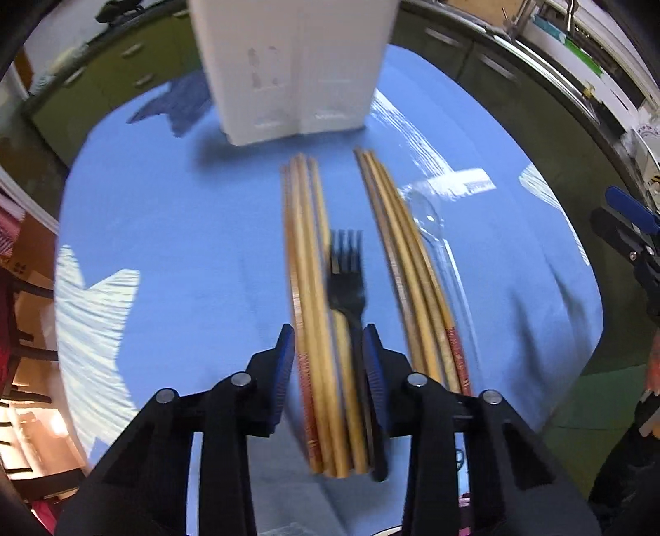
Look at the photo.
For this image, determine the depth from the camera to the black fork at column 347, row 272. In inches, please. 7 inches
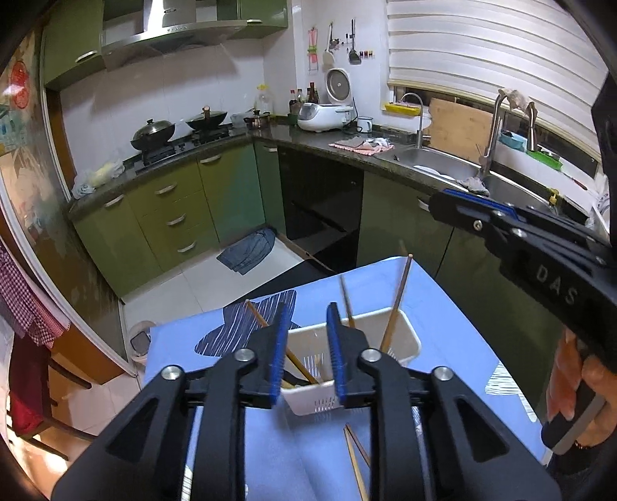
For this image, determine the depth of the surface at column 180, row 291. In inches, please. 56 inches
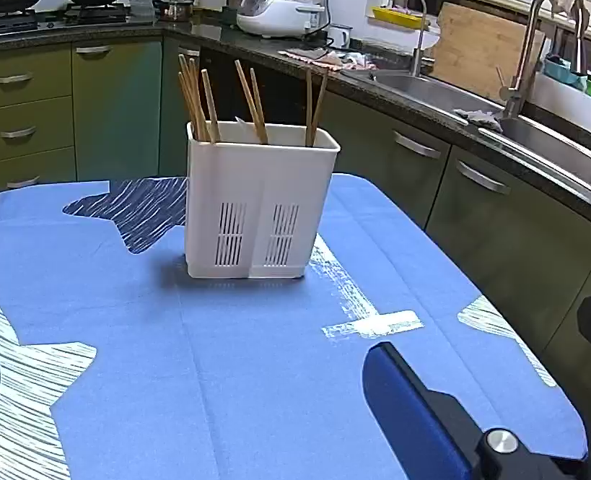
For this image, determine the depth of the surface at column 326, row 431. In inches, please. 13 inches
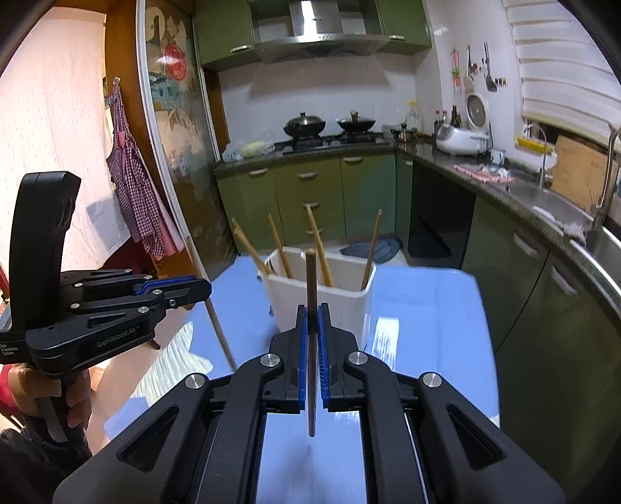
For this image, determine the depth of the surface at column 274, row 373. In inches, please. 3 inches
